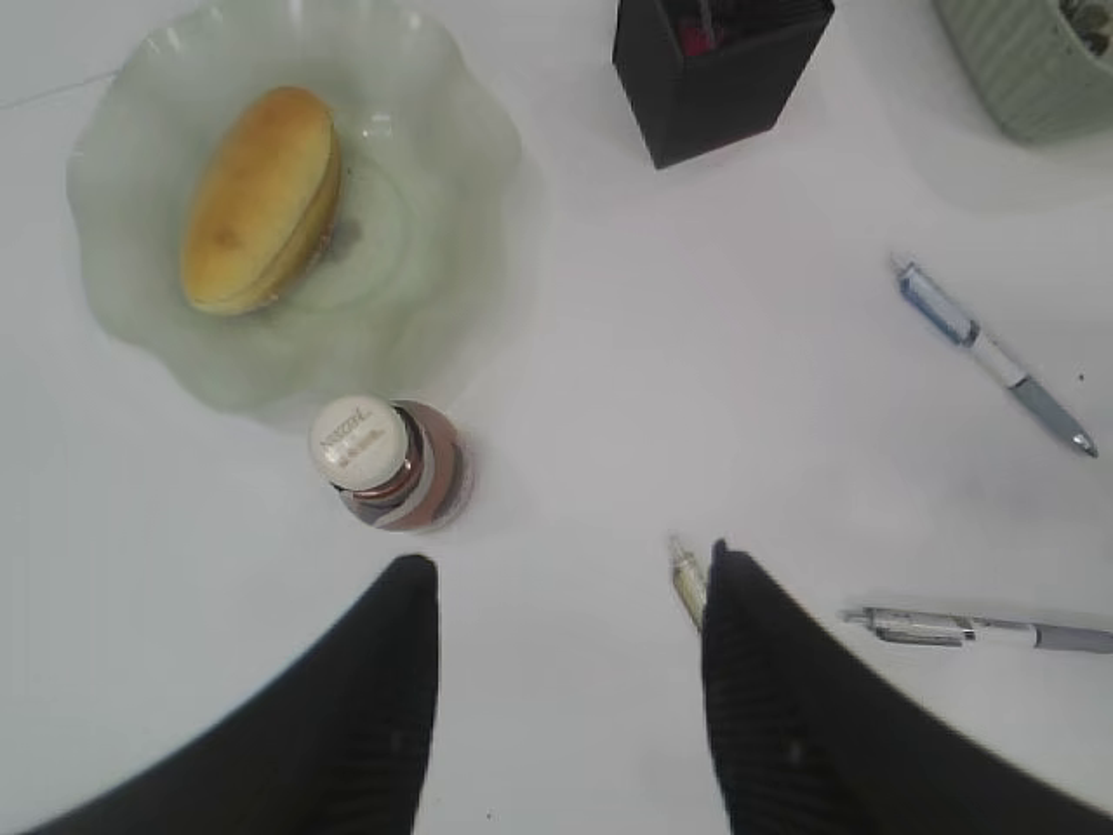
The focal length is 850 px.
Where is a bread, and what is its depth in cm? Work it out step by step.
Pixel: (268, 190)
Endpoints: (223, 314), (307, 91)
Span in the image = sqrt((307 - 223)^2 + (314 - 91)^2) = 238 px
Real span: about 11.7 cm
Depth = focal length * real span / span in the image = 850 * 11.7 / 238 = 41.8 cm
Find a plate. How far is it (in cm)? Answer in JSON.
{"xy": [400, 286], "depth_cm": 46.4}
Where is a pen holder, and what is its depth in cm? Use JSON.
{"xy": [698, 103], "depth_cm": 41.8}
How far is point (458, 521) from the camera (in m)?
0.446
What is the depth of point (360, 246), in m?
0.469
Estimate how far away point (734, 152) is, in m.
0.483
